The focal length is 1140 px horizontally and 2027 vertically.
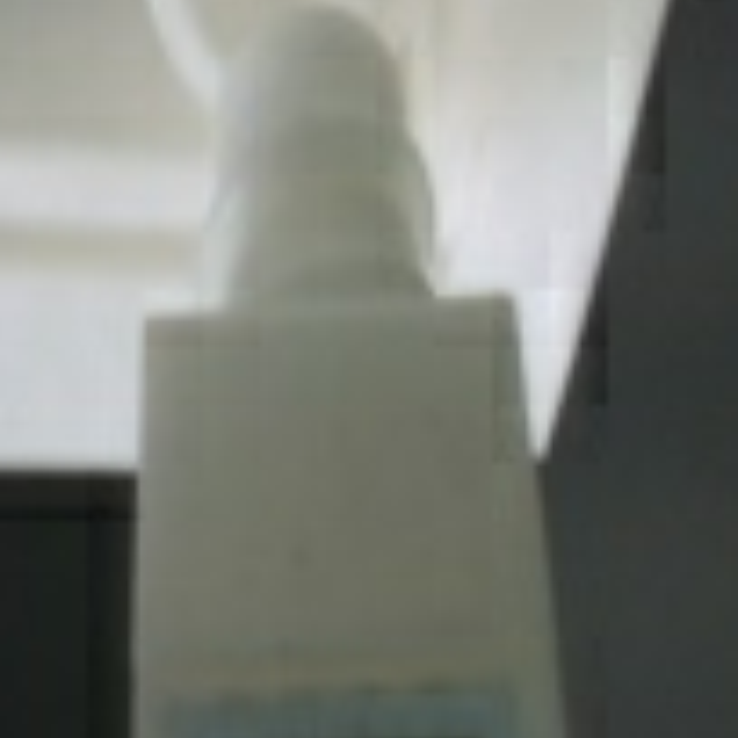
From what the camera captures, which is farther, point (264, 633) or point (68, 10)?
point (68, 10)

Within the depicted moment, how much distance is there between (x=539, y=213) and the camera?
0.146 meters

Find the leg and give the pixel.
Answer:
[350, 683]

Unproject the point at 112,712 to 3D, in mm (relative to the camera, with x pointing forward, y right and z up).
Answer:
(219, -50, -38)

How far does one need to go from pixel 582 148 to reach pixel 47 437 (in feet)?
0.232

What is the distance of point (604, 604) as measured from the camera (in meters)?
0.229

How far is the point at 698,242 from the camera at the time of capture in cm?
19.3

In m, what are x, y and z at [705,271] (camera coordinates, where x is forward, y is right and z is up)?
(0.196, 0.056, 0.009)

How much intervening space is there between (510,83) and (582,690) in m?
0.122

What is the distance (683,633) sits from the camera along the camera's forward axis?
23.8 centimetres

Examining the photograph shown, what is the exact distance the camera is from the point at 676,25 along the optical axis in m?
0.174

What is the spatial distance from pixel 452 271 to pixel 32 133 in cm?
5.3

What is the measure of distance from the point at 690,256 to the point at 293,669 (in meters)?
0.136

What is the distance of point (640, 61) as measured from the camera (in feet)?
0.454

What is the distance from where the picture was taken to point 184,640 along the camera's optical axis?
7.3cm

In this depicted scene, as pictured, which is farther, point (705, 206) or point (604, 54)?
point (705, 206)

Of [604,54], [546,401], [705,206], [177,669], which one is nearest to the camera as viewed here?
[177,669]

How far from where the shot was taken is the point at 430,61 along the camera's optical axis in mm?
138
